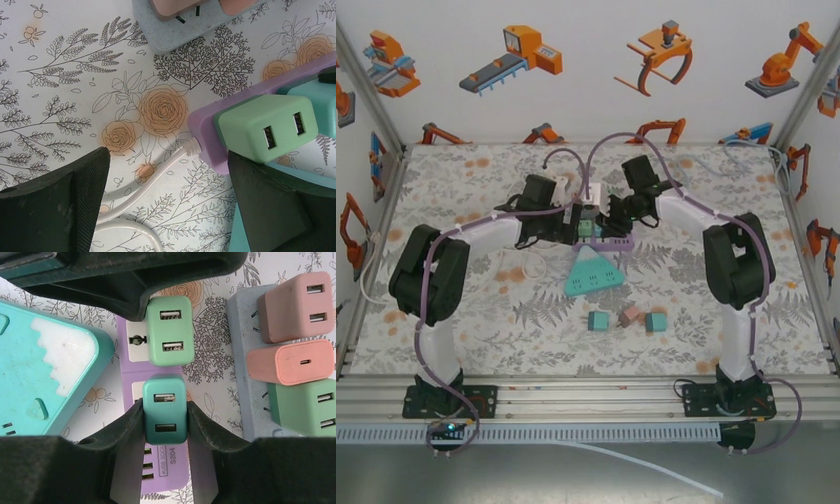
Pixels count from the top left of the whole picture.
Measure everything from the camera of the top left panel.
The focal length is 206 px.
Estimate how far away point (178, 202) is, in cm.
18.8
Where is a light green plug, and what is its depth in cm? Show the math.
Pixel: (268, 126)
Edge pixels: (224, 145), (311, 105)
Apparent span = sqrt((311 - 224)^2 + (145 - 105)^2) = 96 px
Physical span: about 5.2 cm
Depth = focal length * physical span / apparent span = 206 * 5.2 / 96 = 11.2 cm
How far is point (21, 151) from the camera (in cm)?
15.8
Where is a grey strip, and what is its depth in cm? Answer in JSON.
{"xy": [172, 27], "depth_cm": 13.5}
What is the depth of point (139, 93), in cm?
16.6
